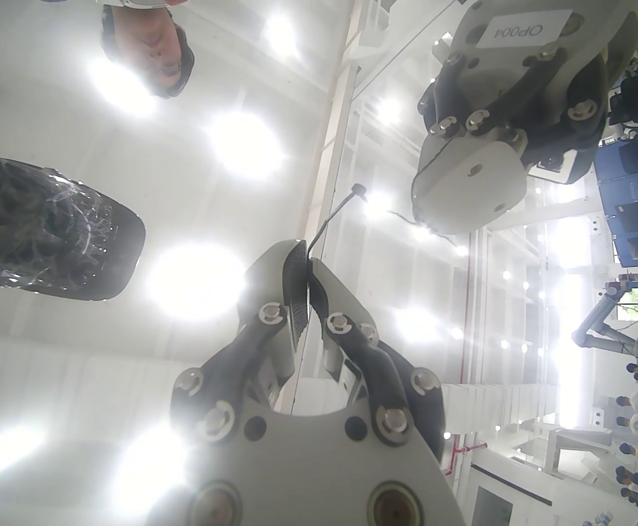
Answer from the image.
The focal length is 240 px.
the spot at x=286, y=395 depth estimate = 2.19 m
